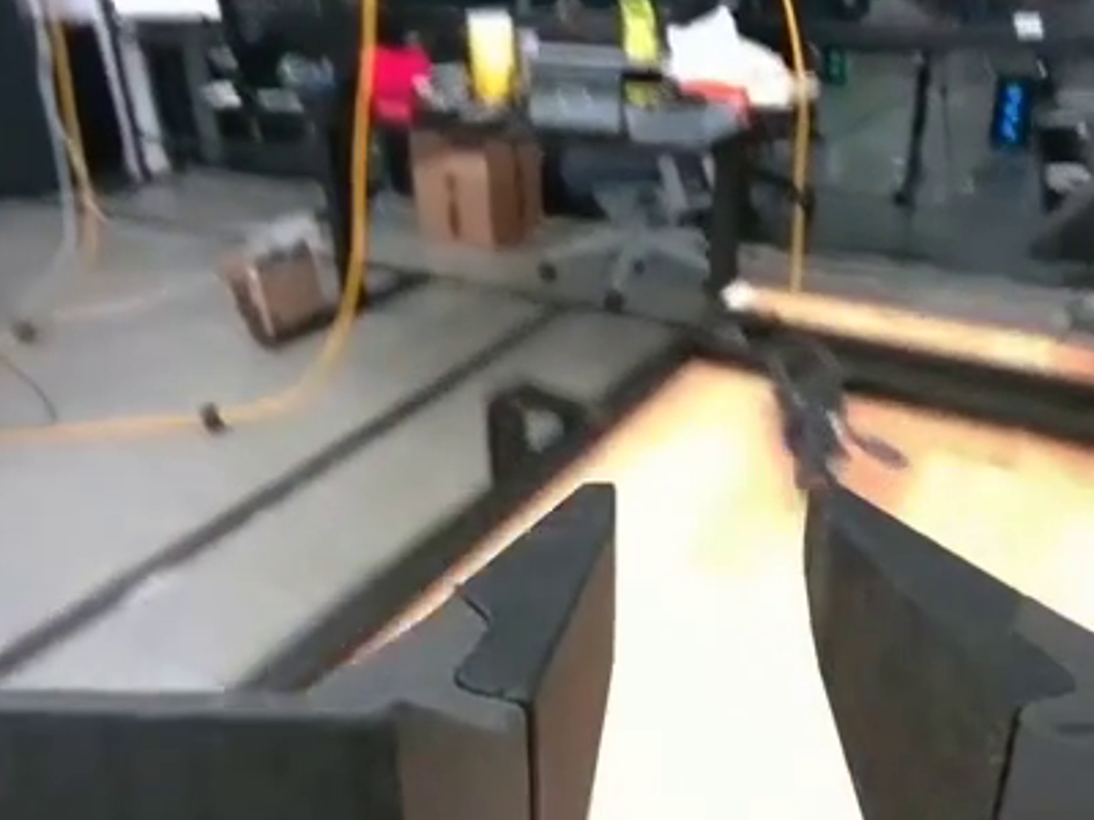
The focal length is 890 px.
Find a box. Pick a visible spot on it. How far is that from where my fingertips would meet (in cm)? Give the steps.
Where the fingertips would meet: pixel (707, 534), depth ≈ 11.0 cm
Box: pixel (474, 173), depth ≈ 386.2 cm
Ahead = object depth − fingertip depth = 386.2 − 11.0 = 375.2 cm
Right of the fingertips ≈ -66.7 cm
Down from the fingertips ≈ -91.6 cm
Straight-line distance = √(ahead² + right² + down²) = √(375.2² + (-66.7)² + (-91.6)²) = 391.9 cm
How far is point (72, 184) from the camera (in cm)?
428.5
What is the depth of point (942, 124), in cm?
352.4
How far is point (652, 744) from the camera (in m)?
0.368
